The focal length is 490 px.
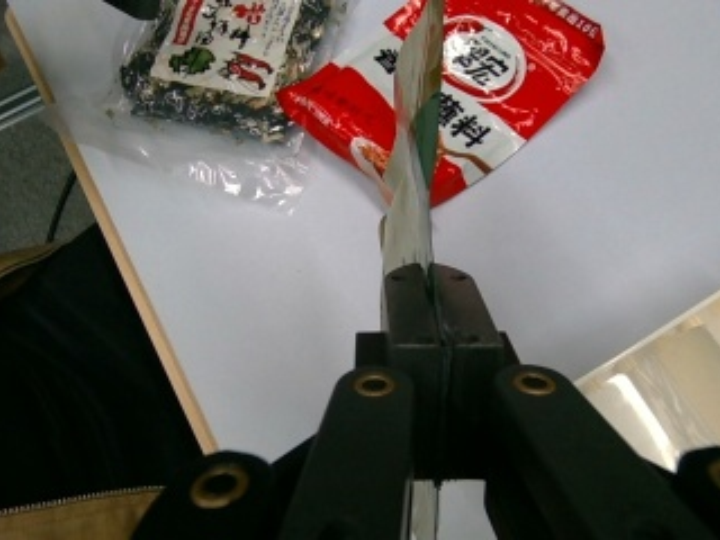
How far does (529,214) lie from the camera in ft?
1.115

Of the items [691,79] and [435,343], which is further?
[691,79]

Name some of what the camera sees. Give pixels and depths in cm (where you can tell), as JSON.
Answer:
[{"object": "red seasoning packet", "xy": [505, 77], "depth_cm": 37.1}, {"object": "pouch", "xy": [415, 145]}]

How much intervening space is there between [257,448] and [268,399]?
3.1cm

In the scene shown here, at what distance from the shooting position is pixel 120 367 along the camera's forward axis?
1.416 feet

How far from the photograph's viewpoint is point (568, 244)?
331 mm

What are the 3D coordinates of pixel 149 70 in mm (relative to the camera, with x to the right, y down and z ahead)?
(-164, -156, 390)

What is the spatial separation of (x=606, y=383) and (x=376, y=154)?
21.0 centimetres

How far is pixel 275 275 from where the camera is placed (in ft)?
1.136

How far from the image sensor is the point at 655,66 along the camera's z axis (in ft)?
1.197

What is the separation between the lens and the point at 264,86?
1.247 feet

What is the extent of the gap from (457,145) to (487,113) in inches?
1.54

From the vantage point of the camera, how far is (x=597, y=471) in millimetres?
54

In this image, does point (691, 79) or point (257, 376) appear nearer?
point (257, 376)

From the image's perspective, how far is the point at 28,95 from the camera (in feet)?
4.134

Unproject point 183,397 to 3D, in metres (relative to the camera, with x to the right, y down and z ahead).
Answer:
(-0.117, 0.084, 0.329)

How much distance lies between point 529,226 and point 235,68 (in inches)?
10.04

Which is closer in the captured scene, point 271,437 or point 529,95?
point 271,437
